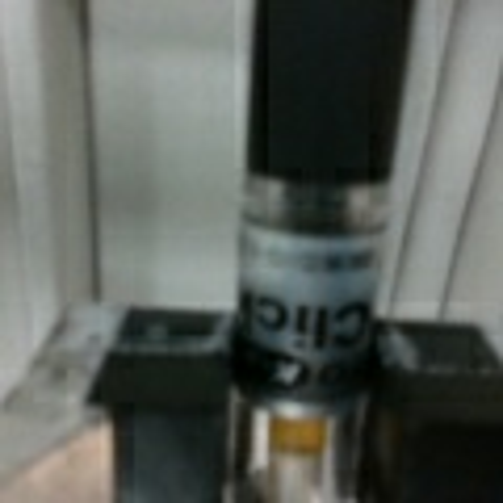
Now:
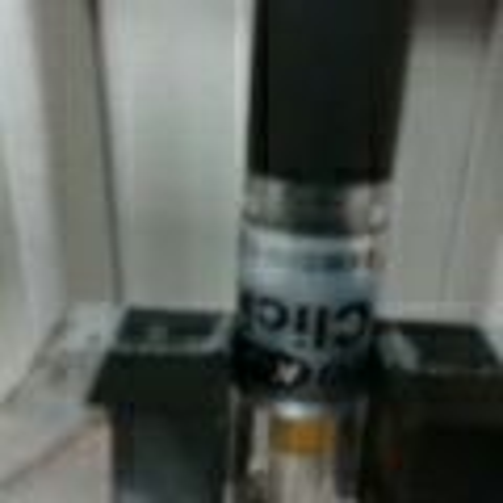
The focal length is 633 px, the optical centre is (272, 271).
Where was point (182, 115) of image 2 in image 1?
[152, 117]
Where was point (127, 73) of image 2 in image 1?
[110, 82]
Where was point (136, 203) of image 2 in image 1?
[112, 185]
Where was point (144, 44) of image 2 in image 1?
[124, 60]
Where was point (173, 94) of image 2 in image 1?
[146, 100]
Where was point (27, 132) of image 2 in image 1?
[30, 128]
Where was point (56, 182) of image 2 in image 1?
[51, 167]
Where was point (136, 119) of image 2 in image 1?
[115, 118]
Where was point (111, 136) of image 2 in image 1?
[94, 130]
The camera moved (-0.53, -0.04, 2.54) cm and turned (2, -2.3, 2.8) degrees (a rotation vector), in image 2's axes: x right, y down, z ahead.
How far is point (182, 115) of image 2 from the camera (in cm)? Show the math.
Match in image 1: (152, 117)
Lens distortion: small
Corrected for the turn = (152, 117) rotated by (-2, 2.3, -2.8) degrees = (172, 147)
Shift in y = 147 - 115 = 32 px
Pixels from centre = 147 - 271 = -124 px
Depth = (focal length × move down - pixels from centre × move ahead) / shift = (633 × (-0.04) - (-124) × 2.54) / 32 = (-25.32 - (-314.96)) / 32 = 289.64 / 32 = 9.1 cm
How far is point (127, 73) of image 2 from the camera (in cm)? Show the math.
Match in image 1: (110, 82)
Lens distortion: small
Corrected for the turn = (110, 82) rotated by (-2, 2.3, -2.8) degrees = (130, 115)
Shift in y = 115 - 73 = 42 px
Pixels from centre = 115 - 271 = -156 px
Depth = (focal length × move down - pixels from centre × move ahead) / shift = (633 × (-0.04) - (-156) × 2.54) / 42 = (-25.32 - (-396.24)) / 42 = 370.92 / 42 = 8.8 cm
